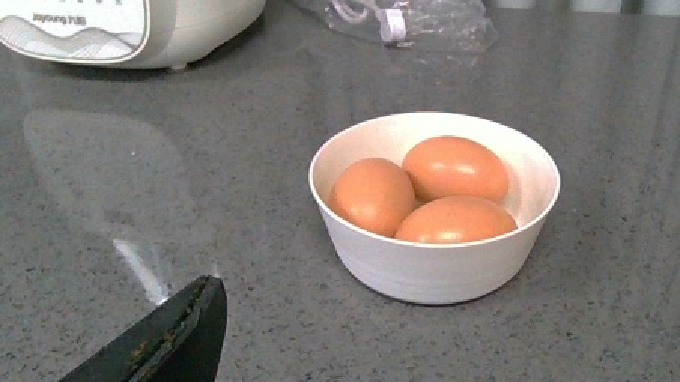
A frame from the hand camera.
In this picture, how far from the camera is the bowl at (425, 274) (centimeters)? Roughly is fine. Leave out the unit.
25

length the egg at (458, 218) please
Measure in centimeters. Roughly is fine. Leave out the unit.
5

